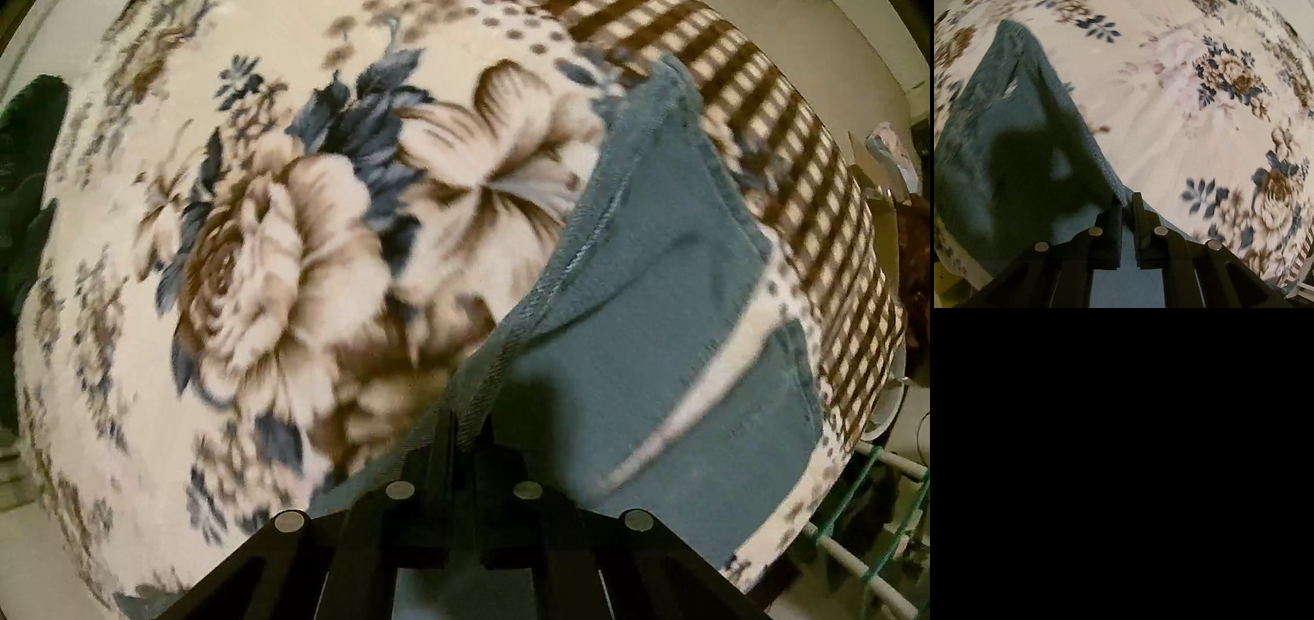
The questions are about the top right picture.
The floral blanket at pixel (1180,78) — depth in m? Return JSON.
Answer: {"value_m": 0.270}
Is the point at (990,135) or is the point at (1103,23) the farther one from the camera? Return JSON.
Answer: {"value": "point at (1103,23)"}
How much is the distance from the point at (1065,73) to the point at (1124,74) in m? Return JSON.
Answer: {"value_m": 0.096}
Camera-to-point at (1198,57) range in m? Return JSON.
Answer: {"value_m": 0.286}
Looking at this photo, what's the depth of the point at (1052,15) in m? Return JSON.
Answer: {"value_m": 0.251}
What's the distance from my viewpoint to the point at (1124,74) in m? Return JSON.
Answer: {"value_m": 0.257}
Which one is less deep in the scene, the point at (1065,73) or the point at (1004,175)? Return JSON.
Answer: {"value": "point at (1004,175)"}
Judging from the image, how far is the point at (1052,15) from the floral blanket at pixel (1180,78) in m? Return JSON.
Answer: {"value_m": 0.300}
